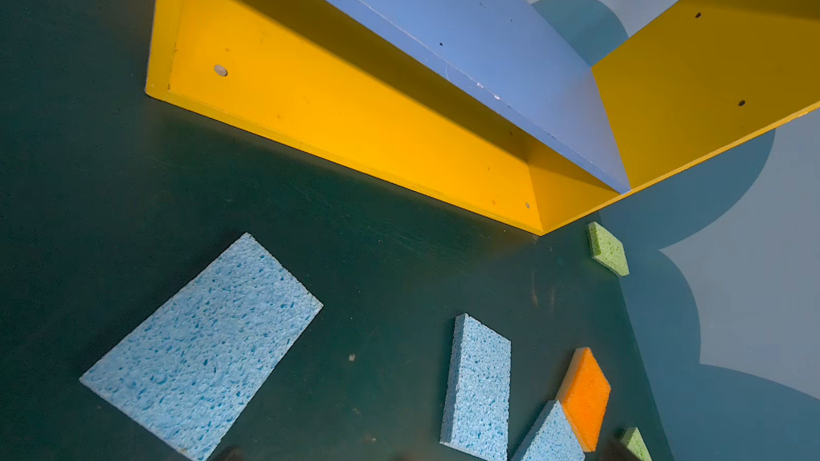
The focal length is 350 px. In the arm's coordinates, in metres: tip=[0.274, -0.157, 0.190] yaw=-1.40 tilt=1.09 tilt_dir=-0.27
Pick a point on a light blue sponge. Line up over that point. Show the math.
Light blue sponge: at (183, 373)
Spot straight below the gripper: (235, 451)
Gap right in the image ≈ -0.040 m
Gap up in the image ≈ 0.038 m
Image right, in the arm's axes = (cos(yaw), sin(yaw)) = (cos(-1.40), sin(-1.40)) = (0.170, -0.985)
Image up, in the arm's axes = (-sin(yaw), cos(yaw)) = (0.985, 0.170)
Move = gap right × image right + gap up × image up = -0.040 × (0.170, -0.985) + 0.038 × (0.985, 0.170) = (0.031, 0.046) m
Goal = tip + move = (0.274, -0.157) + (0.031, 0.046) = (0.305, -0.111) m
Length of the move = √(0.031² + 0.046²) = 0.055 m
Lined up before moving (within 0.02 m)? 0.055 ≥ 0.02, so no
